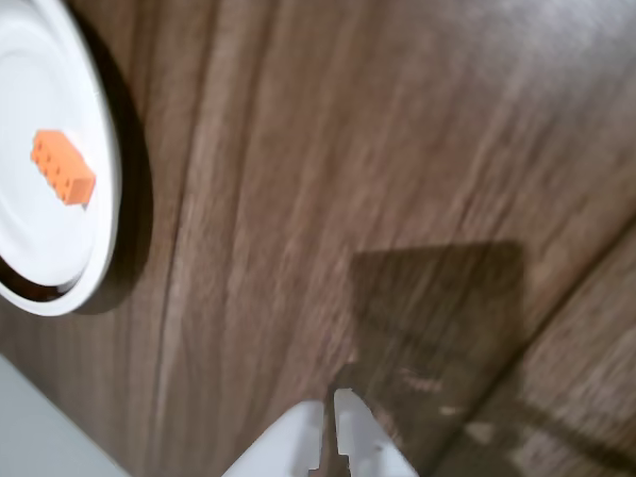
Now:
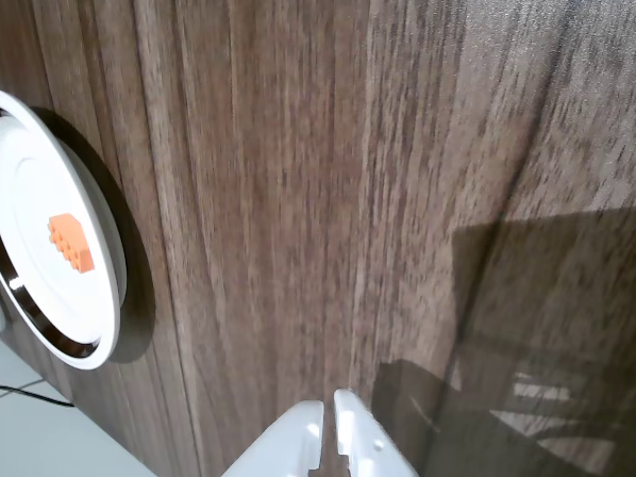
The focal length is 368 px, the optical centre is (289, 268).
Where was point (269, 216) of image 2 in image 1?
[335, 194]
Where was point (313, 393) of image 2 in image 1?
[324, 383]
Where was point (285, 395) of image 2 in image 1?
[289, 381]
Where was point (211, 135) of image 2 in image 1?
[290, 88]
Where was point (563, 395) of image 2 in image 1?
[601, 426]
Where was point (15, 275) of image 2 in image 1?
out of view
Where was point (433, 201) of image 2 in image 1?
[540, 220]
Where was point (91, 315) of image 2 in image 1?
[60, 254]
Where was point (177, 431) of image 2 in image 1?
[131, 397]
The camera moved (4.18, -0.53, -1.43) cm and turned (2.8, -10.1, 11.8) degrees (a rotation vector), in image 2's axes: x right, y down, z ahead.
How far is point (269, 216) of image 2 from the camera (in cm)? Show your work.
Same point in image 1: (335, 194)
Lens distortion: small
Corrected for the turn = (335, 194) rotated by (-2.8, 10.1, -11.8) degrees = (387, 195)
Shift in x = 387 - 269 = 118 px
Pixels from centre = 387 - 289 = 98 px
Depth = (focal length * move right - pixels from centre * move ahead) / shift = (368 * 4.18 - 98 * (-1.43)) / 118 = (1538.24 - (-140.14)) / 118 = 1678.38 / 118 = 14.2 cm
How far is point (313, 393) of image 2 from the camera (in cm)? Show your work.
Same point in image 1: (324, 383)
Lens distortion: small
Corrected for the turn = (324, 383) rotated by (-2.8, 10.1, -11.8) degrees = (418, 391)
Shift in x = 418 - 313 = 105 px
Pixels from centre = 418 - 289 = 129 px
Depth = (focal length * move right - pixels from centre * move ahead) / shift = (368 * 4.18 - 129 * (-1.43)) / 105 = (1538.24 - (-184.47)) / 105 = 1722.71 / 105 = 16.4 cm
